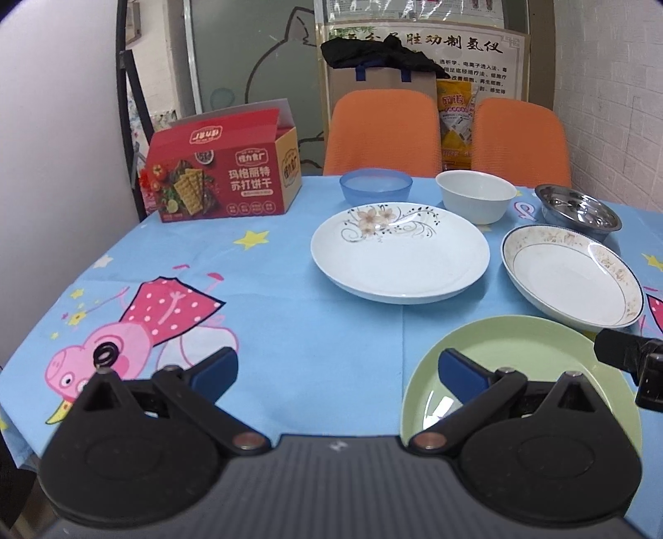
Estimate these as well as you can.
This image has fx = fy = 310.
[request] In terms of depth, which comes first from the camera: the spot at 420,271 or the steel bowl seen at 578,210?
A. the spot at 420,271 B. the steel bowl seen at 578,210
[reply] A
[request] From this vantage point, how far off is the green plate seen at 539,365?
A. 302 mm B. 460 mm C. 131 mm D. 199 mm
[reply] D
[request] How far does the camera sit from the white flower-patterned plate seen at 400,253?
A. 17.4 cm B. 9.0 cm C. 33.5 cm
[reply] C
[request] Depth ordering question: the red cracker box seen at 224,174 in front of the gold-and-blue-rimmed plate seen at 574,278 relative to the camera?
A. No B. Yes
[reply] A
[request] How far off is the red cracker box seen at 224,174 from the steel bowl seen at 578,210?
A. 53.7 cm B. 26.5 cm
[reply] A
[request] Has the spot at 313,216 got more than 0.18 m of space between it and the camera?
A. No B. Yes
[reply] B
